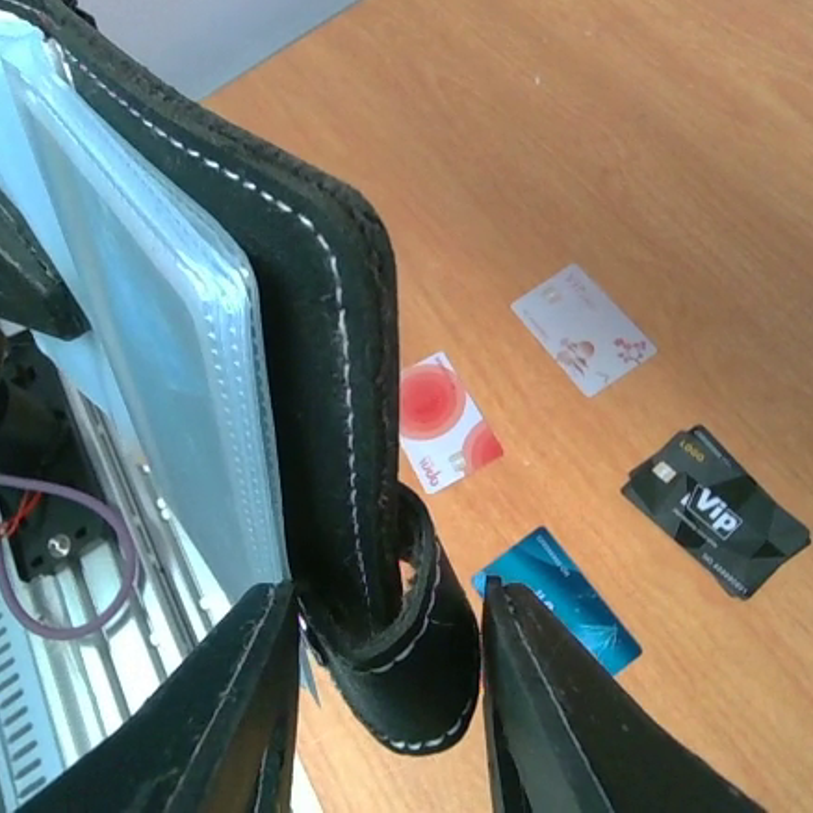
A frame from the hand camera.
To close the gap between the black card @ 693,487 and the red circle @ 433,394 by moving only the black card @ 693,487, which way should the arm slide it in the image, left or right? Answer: Left
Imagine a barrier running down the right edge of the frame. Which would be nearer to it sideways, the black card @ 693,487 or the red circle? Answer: The black card
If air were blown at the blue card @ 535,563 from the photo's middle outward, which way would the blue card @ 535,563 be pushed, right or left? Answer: Right
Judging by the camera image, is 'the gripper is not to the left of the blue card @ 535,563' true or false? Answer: False
